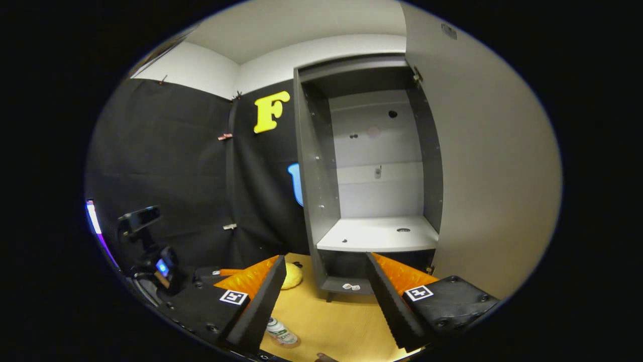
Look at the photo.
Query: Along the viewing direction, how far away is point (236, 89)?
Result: about 104.8 centimeters
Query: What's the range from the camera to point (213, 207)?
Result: about 86.4 centimeters
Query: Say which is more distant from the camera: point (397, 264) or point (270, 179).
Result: point (270, 179)
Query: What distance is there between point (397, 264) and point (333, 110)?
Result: about 70.2 centimeters
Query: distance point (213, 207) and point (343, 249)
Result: about 89.3 centimeters
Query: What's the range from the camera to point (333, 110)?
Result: about 64.8 centimeters
